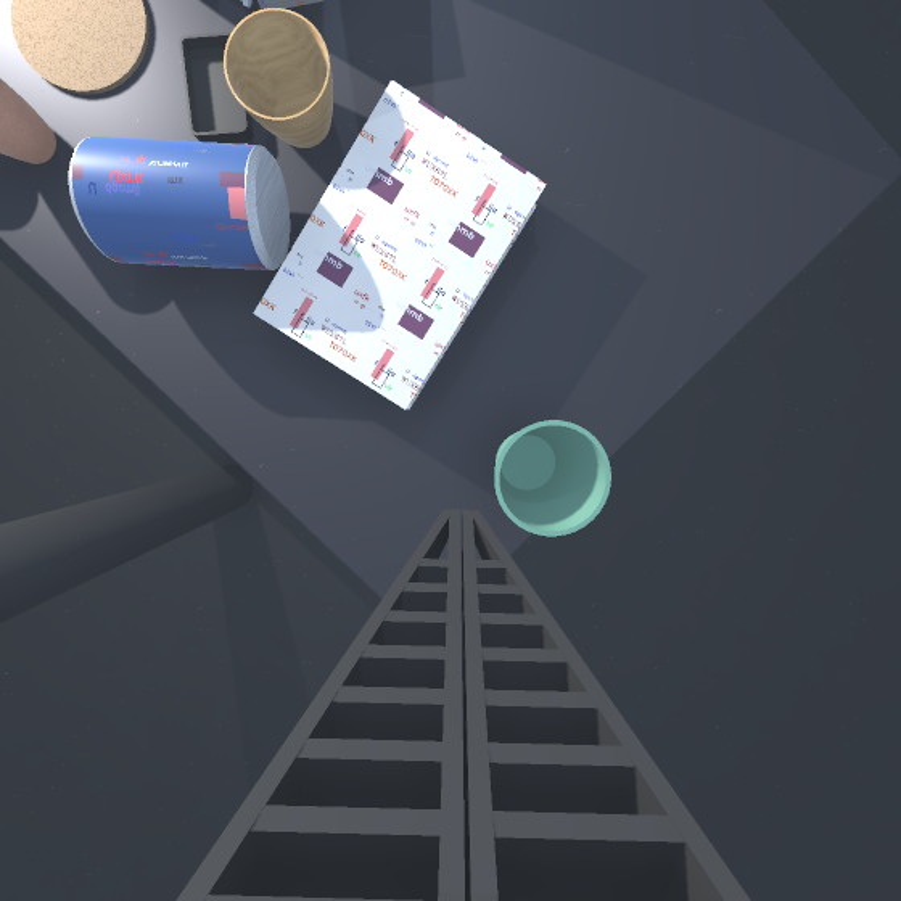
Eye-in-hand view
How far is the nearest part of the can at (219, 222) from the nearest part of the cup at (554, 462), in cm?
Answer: 19.5 centimetres.
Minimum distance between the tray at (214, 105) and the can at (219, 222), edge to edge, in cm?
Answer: 2.6 centimetres.
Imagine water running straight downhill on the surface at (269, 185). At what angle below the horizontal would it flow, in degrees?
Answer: 90°.
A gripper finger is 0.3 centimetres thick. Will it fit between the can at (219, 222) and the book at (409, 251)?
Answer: Yes.
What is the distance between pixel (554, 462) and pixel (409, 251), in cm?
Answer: 18.4 centimetres.
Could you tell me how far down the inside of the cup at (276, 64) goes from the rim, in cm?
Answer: 5.3 centimetres.
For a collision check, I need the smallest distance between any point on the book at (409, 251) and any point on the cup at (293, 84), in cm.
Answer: 2.4 centimetres.
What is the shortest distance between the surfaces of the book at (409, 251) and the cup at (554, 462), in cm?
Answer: 6.9 centimetres.
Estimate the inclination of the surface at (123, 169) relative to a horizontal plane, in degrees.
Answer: 9°.
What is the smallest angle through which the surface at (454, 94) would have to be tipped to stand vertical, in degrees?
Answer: 90°.
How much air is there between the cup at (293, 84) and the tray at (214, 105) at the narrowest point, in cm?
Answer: 1.3 centimetres.
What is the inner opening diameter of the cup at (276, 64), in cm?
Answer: 6.1 centimetres.
